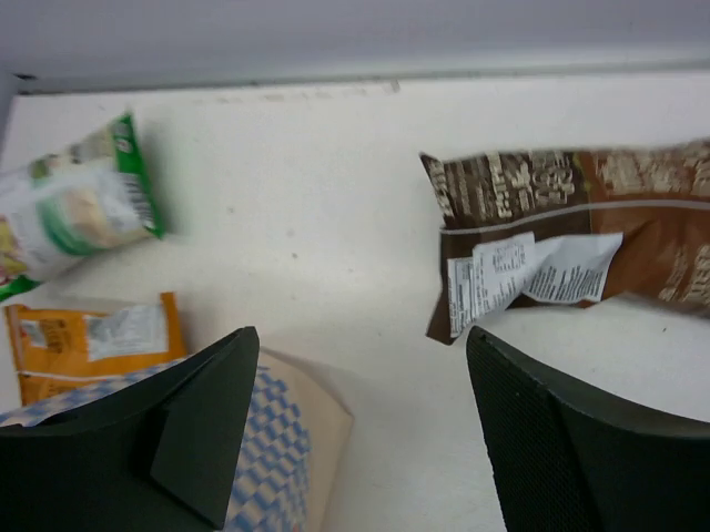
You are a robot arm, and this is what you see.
1. Who's farther from the camera here, point (242,178) or point (231,444)?
point (242,178)
2. Report the depth value at point (608,236). In inches, please.
11.7 inches
3. So how far away from us is point (344,151) in this picture? In inches, please.
18.3 inches
4. Compare the depth of point (257,191) and point (520,252); which is closer to the camera?
point (520,252)
5. In three-dimensional space, how far apart are point (33,287) and point (242,178)? In inches, please.
12.5 inches
6. How far off is point (520,252) from point (257,191)? In inches, please.
12.2 inches
